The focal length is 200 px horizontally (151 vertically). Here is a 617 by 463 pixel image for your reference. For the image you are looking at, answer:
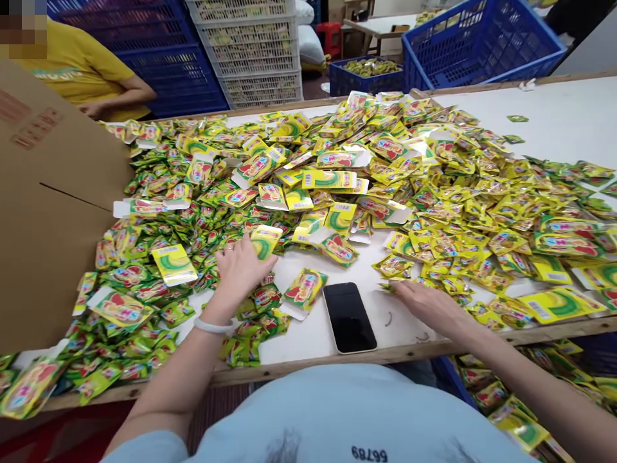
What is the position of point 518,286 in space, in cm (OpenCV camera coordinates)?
(43.7, 15.1, 43.0)

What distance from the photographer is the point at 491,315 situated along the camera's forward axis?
37.9 centimetres

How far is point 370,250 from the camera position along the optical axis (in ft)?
1.560

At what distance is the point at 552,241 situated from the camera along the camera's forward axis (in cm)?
41.6

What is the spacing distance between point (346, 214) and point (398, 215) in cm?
11.5

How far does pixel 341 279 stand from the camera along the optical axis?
17.26 inches

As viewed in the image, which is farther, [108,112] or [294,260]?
[108,112]

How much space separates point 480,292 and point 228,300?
18.53 inches

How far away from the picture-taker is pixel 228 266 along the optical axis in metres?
0.351

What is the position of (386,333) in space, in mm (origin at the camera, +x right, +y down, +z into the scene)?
(141, 246, 376)

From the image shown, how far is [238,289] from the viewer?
328 mm

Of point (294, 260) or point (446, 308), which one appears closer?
point (446, 308)

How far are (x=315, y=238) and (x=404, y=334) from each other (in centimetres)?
28.3

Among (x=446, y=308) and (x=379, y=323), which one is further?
(x=379, y=323)

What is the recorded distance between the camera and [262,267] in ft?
1.181

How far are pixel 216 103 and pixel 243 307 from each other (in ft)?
5.858

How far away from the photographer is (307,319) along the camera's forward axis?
0.398 m

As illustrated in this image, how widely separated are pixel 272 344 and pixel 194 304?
0.627 ft

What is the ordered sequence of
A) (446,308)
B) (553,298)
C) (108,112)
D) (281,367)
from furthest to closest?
(108,112) → (553,298) → (281,367) → (446,308)

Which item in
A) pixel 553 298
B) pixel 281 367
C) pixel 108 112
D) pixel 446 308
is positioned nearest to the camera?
pixel 446 308

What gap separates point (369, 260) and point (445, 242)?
16.2 centimetres

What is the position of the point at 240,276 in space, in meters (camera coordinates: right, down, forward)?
(-0.111, 0.097, 0.337)

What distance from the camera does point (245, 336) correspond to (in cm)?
37.4
